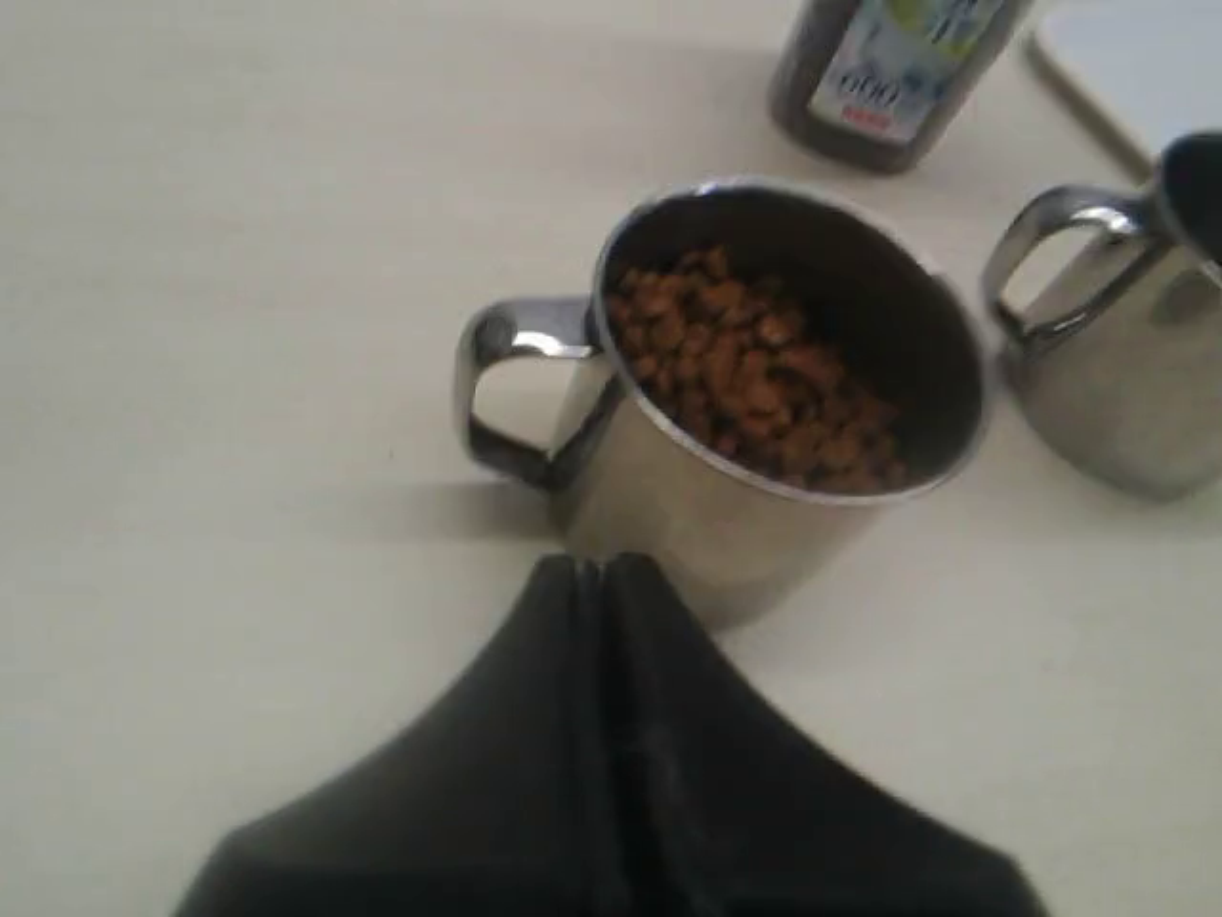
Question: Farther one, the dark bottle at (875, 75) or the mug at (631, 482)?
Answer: The farther one is the dark bottle.

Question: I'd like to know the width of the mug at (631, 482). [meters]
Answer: The mug at (631, 482): about 0.102 m.

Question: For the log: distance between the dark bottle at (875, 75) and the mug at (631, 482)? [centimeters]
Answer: Somewhere around 19.3 cm.

